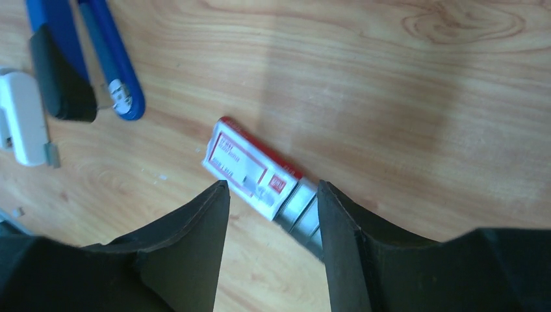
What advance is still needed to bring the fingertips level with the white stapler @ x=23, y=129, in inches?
About 5.2 inches.
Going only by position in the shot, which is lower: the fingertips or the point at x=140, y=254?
The point at x=140, y=254 is lower in the shot.
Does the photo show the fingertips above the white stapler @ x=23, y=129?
No.
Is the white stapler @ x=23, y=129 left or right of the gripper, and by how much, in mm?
274 millimeters left to line up with the white stapler @ x=23, y=129.
